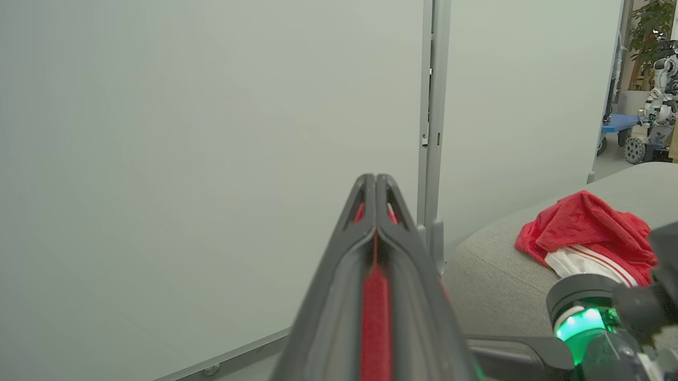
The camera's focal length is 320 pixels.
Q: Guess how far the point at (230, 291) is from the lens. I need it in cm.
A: about 68.1 centimetres
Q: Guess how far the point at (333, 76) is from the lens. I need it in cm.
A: about 64.0 centimetres
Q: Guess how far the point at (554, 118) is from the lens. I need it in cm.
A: about 104.2 centimetres
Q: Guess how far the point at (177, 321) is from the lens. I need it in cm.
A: about 64.7 centimetres
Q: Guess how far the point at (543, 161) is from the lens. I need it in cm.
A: about 108.9 centimetres
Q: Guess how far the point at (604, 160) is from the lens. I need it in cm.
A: about 225.5 centimetres
